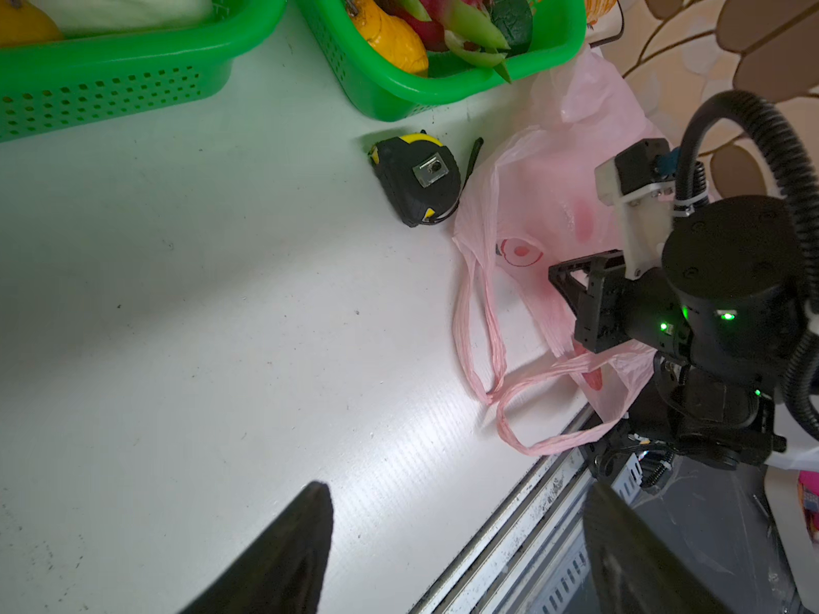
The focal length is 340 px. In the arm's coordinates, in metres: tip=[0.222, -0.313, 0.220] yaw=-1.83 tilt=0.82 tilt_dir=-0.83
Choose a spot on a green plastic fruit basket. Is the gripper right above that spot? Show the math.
Green plastic fruit basket: pixel (162, 60)
Spot straight below the gripper: (324, 424)
Gap right in the image ~ -0.102 m
Gap up in the image ~ 0.176 m
Image right, in the arm's axes = (cos(yaw), sin(yaw)) = (cos(-1.83), sin(-1.83)) = (-0.256, -0.967)
Image up, in the arm's axes = (-sin(yaw), cos(yaw)) = (0.967, -0.256)
Move = gap right * image right + gap up * image up = -0.102 * (-0.256, -0.967) + 0.176 * (0.967, -0.256) = (0.196, 0.054) m
New position = tip + move = (0.222, -0.313) + (0.196, 0.054) = (0.418, -0.259) m
Length of the move = sqrt(0.196**2 + 0.054**2) = 0.203 m
Lined up (within 0.02 m)? 0.203 >= 0.02, so no
